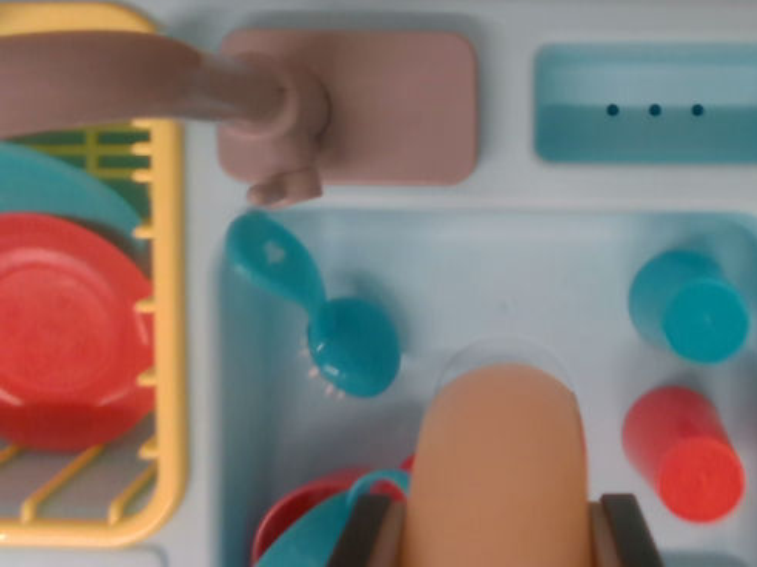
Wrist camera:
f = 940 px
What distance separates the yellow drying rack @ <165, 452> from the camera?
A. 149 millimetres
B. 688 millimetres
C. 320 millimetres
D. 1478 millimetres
C
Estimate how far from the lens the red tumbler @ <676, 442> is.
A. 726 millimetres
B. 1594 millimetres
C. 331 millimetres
C
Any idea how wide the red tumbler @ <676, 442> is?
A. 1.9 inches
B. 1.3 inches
B
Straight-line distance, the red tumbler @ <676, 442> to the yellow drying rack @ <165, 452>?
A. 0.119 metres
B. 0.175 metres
B
